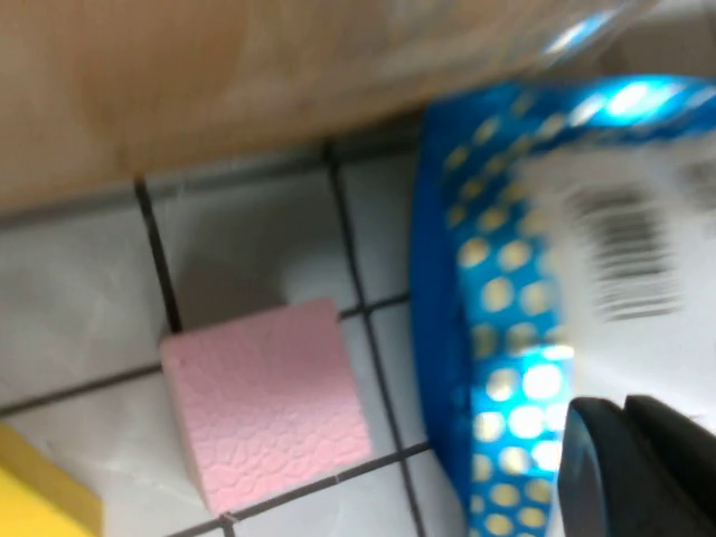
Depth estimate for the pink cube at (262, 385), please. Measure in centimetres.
14 cm
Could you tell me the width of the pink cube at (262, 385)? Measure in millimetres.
37 mm
